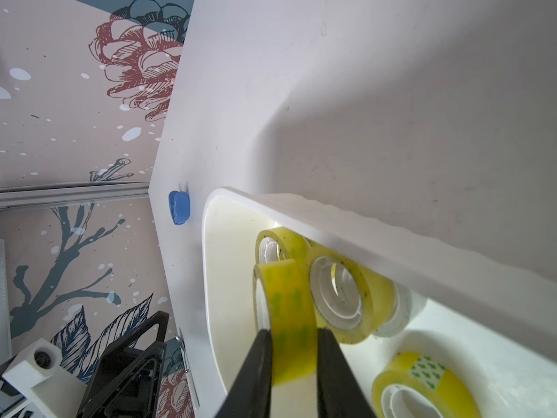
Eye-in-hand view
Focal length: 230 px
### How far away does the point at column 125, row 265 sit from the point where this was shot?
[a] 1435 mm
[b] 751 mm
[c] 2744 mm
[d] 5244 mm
[b]

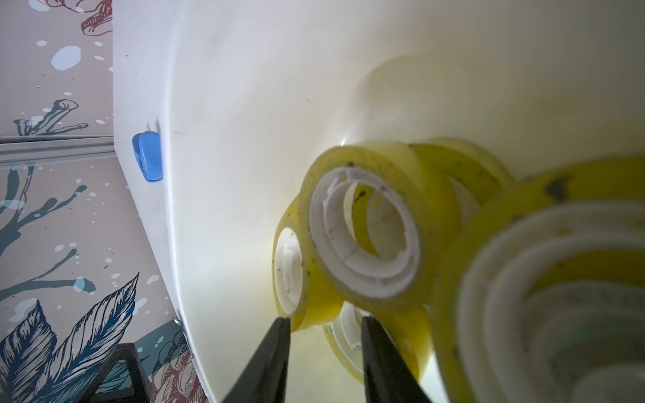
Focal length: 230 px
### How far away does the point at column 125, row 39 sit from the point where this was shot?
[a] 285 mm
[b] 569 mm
[a]

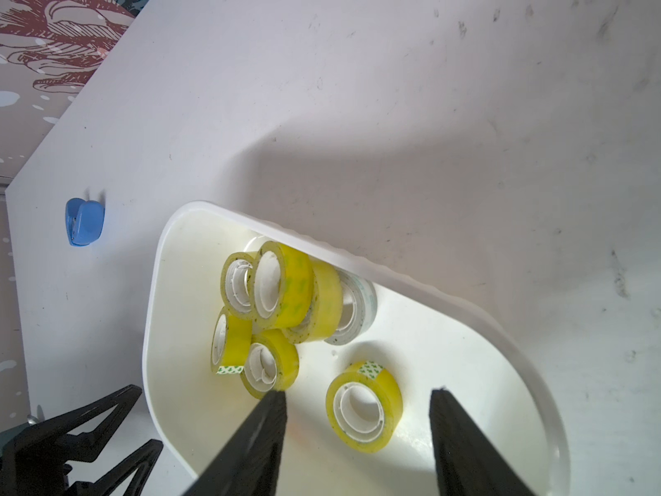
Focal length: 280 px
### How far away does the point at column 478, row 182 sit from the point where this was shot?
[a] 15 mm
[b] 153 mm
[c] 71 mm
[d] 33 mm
[b]

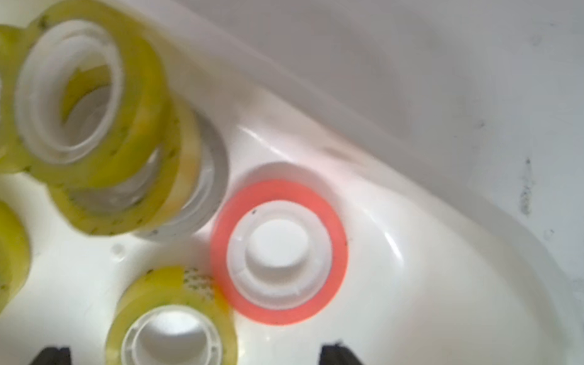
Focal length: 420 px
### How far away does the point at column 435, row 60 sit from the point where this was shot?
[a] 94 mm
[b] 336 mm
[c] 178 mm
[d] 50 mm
[c]

